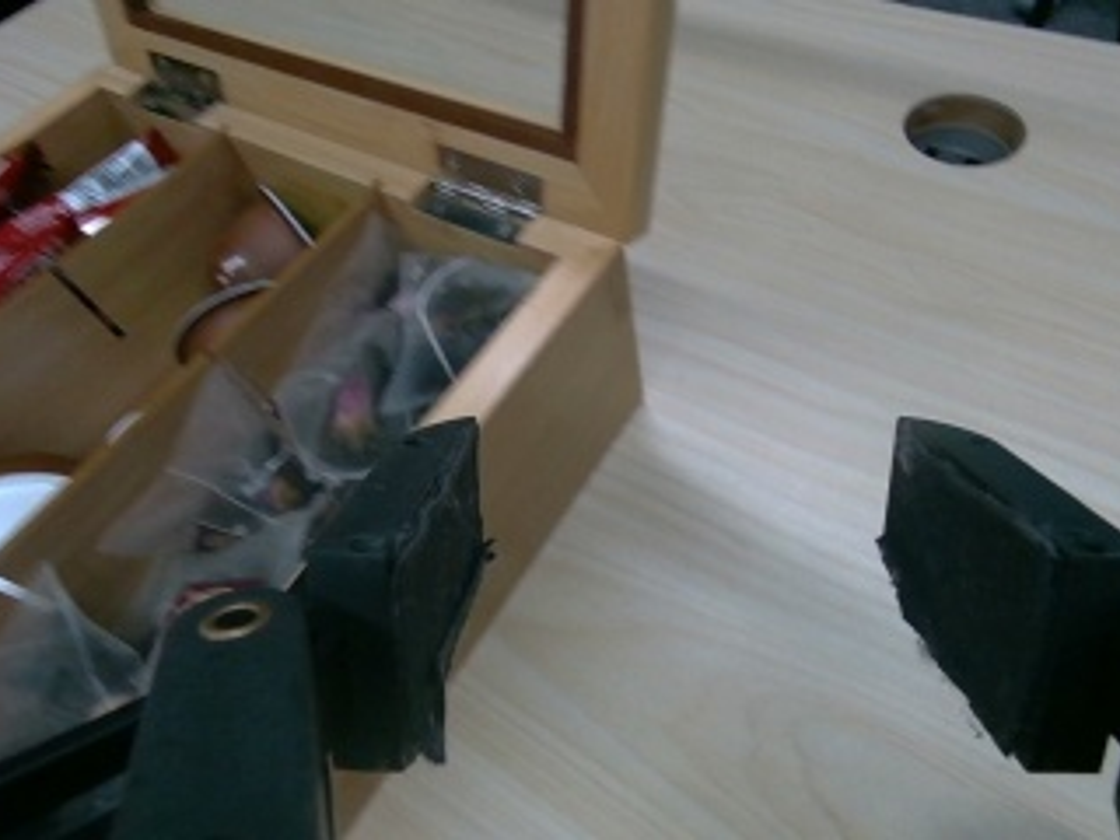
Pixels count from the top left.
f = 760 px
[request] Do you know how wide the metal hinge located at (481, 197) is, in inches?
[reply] 0.8 inches.
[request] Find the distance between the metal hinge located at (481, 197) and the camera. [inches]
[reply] 8.6 inches.
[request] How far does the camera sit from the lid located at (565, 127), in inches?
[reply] 7.8 inches.
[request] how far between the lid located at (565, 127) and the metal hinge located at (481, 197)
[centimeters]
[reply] 3.5 centimeters.
